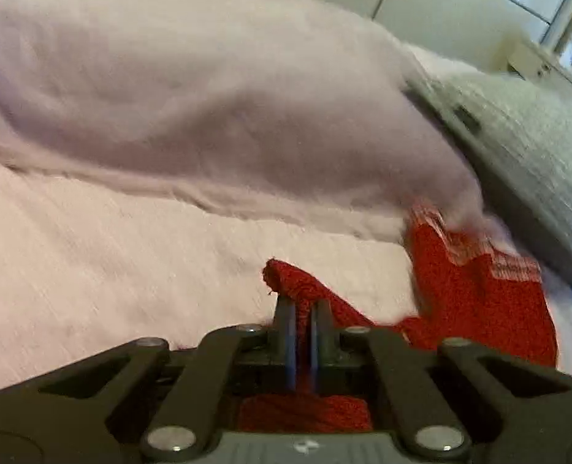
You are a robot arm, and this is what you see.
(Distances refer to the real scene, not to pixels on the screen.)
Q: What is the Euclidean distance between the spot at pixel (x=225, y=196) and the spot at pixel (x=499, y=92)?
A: 12.3 inches
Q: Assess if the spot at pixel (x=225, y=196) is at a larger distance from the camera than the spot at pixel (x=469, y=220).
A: no
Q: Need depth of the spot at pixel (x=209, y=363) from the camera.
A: 3.5 inches
